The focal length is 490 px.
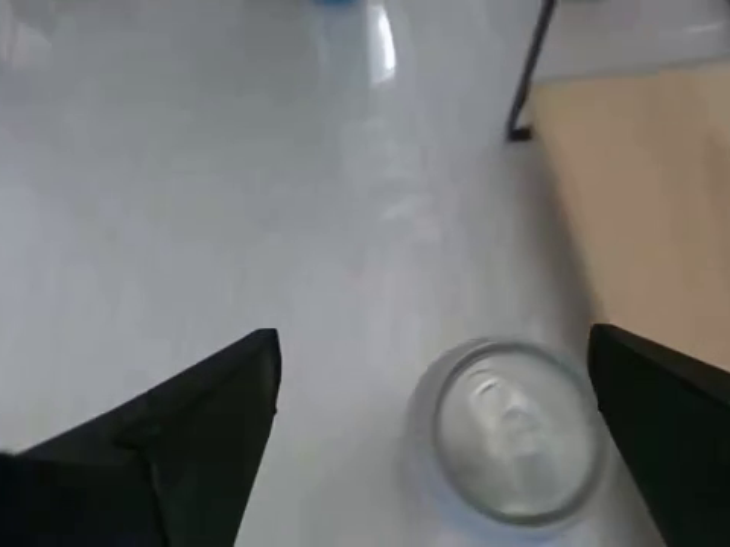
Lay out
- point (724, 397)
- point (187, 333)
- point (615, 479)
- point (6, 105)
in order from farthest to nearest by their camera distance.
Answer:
point (6, 105) > point (187, 333) > point (615, 479) > point (724, 397)

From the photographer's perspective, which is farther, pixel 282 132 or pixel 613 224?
pixel 282 132

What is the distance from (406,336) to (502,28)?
0.808 feet

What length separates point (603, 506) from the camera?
0.235m

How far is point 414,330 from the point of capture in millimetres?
275

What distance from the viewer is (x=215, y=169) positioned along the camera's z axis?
0.324 m

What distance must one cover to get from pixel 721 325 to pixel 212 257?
0.890ft

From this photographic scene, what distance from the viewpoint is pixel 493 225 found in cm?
29.6

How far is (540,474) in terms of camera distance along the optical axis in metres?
0.242

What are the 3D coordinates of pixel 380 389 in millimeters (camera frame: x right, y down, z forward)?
(9, 62, 263)

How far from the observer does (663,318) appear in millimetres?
221

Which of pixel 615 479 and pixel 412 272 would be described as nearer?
pixel 615 479

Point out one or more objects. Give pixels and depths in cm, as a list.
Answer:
- wood board (710, 198): 24.3 cm

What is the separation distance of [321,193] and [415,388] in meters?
0.134

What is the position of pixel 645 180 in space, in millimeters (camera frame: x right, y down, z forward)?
(147, -49, 249)

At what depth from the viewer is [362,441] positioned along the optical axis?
0.254 meters

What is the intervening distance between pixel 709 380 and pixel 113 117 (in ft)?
1.228

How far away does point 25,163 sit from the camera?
1.097ft
